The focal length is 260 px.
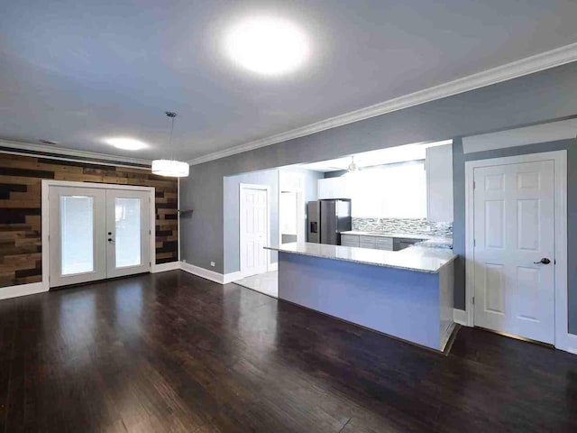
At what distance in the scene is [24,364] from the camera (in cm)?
253

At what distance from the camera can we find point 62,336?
10.3 feet

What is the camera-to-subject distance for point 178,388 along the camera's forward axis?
219cm

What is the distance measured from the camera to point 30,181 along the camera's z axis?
4770 mm

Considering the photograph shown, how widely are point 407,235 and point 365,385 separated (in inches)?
166

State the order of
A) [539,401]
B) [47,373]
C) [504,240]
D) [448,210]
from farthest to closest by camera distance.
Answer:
[448,210], [504,240], [47,373], [539,401]

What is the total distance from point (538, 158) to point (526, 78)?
3.24 feet

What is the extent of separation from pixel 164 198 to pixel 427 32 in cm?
634

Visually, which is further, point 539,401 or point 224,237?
point 224,237

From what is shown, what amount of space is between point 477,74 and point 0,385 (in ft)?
16.5

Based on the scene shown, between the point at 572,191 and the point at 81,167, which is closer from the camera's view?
the point at 572,191

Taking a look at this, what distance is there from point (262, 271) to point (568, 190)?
17.2 ft

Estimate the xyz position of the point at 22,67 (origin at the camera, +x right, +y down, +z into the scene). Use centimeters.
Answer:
(-226, -127, 221)

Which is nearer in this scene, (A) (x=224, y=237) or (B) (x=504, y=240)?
(B) (x=504, y=240)

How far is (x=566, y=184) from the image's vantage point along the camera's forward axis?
8.64 feet

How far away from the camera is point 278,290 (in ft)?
14.8

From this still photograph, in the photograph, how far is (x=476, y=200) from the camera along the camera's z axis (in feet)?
10.2

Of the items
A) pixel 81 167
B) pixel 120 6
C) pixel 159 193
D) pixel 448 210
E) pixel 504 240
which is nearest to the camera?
pixel 120 6

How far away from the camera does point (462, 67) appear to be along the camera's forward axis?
2.29 m

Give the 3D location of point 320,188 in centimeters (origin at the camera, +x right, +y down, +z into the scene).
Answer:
(95, -84, 768)

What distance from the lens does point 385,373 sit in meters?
2.35

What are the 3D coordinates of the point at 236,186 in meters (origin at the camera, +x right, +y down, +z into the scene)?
(-1.14, -0.66, 5.70)

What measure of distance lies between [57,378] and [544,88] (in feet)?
16.1
